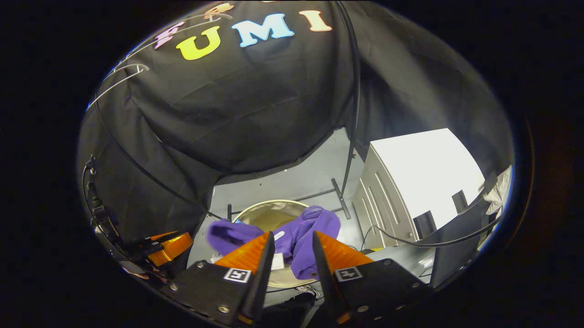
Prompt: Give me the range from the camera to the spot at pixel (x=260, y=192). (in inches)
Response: 40.7 in

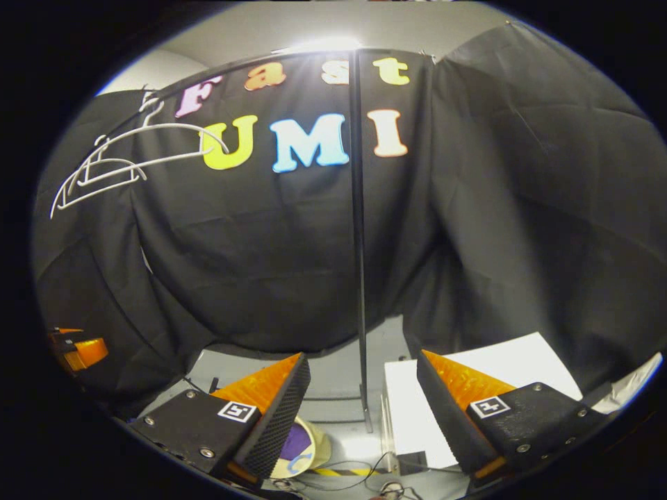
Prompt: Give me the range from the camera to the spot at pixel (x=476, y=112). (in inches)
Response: 24.3 in

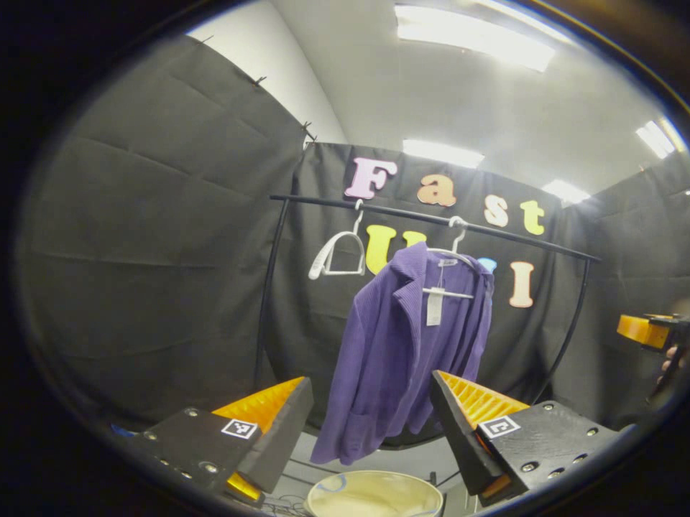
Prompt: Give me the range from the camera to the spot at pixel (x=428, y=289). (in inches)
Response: 18.4 in

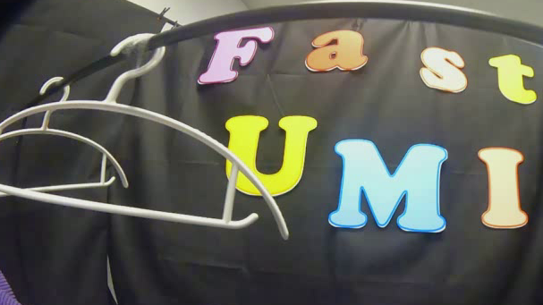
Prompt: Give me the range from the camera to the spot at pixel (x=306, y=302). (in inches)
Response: 29.8 in

